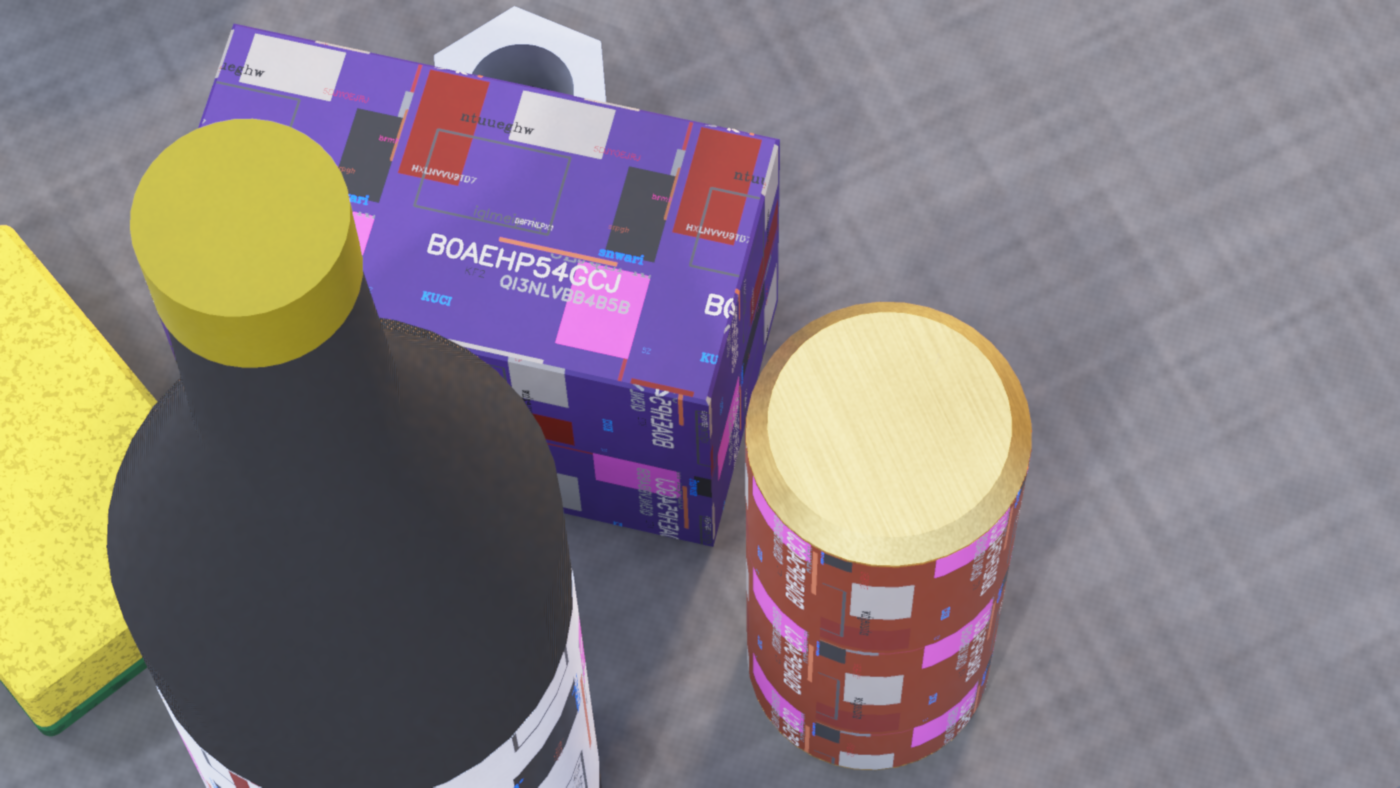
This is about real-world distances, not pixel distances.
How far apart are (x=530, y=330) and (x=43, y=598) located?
12.4cm

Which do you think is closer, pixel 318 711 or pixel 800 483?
pixel 318 711

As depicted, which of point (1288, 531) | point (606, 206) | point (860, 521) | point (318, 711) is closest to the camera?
point (318, 711)

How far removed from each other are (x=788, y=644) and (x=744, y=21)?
191mm

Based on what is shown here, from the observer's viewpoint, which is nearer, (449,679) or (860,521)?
(449,679)

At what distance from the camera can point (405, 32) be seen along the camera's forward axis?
827 mm

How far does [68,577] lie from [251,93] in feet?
0.36

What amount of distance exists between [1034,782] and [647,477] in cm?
10.7

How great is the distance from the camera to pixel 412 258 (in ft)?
2.34

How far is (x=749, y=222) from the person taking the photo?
2.346ft

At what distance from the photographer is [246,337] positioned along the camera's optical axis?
473 millimetres

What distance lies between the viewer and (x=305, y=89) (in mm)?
729

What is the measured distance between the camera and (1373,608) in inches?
30.16

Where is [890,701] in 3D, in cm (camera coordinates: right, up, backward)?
(3.9, -6.2, -70.6)

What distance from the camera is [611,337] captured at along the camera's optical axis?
705 mm

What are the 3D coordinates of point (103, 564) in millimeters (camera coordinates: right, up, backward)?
(-128, -36, -743)

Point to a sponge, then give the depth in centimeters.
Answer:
(59,496), 75.0 centimeters

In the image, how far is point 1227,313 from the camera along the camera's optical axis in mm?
795
